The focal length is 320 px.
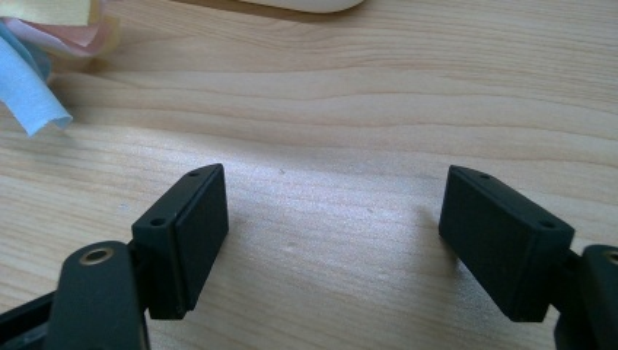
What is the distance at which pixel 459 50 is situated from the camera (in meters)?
0.143

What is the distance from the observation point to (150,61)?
13.9cm

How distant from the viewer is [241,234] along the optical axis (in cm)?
10.2

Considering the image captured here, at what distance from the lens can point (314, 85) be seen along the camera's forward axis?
133 millimetres

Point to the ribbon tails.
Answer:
[34,88]

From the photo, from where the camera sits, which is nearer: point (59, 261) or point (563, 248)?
point (563, 248)

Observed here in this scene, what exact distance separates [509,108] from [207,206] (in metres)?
0.122

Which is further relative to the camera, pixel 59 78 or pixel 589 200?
pixel 59 78

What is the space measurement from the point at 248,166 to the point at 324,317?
56 millimetres

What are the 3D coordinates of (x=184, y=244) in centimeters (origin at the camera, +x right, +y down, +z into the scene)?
(-2.5, 1.4, 6.5)

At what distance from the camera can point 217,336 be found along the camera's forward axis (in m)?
0.088

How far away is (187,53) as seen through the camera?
142 millimetres

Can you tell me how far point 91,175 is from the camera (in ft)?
0.368

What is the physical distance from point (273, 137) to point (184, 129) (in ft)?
0.114

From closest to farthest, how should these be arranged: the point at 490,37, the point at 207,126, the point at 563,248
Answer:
the point at 563,248, the point at 207,126, the point at 490,37

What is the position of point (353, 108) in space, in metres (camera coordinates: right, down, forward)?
(0.018, -0.026, 0.127)

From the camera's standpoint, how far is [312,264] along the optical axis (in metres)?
0.097

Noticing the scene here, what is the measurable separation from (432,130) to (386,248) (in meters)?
0.051
